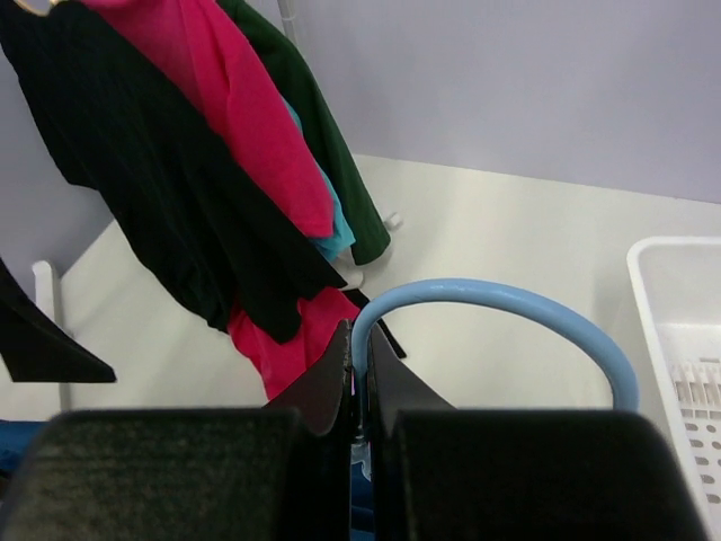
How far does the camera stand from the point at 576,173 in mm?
748

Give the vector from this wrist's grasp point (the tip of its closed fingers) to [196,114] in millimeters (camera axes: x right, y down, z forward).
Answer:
(-145, -159, 232)

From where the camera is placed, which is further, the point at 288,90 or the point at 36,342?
the point at 288,90

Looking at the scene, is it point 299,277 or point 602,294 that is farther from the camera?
point 602,294

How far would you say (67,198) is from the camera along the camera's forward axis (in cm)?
80.0

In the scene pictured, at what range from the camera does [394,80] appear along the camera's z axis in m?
0.73

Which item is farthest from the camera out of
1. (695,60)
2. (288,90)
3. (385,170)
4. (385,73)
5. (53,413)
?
(385,170)

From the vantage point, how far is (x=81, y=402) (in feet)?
2.06

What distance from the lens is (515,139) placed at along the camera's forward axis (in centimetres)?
74.0

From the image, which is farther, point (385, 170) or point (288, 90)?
point (385, 170)

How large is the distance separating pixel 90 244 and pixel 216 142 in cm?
59.0

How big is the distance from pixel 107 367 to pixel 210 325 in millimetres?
307

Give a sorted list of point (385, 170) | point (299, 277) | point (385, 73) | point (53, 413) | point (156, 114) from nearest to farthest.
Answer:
point (156, 114), point (299, 277), point (53, 413), point (385, 73), point (385, 170)

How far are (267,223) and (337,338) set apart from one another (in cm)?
34.5

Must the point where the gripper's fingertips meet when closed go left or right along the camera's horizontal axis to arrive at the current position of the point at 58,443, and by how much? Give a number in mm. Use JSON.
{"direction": "left", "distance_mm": 21}

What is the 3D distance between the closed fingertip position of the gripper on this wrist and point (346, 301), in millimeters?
500

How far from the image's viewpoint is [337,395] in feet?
0.29

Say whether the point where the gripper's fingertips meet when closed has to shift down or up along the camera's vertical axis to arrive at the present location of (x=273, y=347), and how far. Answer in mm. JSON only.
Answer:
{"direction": "down", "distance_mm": 74}

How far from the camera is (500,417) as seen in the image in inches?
1.31

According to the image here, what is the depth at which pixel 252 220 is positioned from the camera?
0.45m

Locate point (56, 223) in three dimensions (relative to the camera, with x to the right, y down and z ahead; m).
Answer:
(-0.561, -0.094, 0.795)

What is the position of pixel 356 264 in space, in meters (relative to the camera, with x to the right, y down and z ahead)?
(-0.012, -0.016, 0.631)

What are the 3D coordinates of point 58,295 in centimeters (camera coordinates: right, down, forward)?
(-52.7, 3.5, 74.9)

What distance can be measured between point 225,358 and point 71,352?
34.6cm

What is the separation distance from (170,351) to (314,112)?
1.378ft

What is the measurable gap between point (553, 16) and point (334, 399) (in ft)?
2.18

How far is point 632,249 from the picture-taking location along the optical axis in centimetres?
46.9
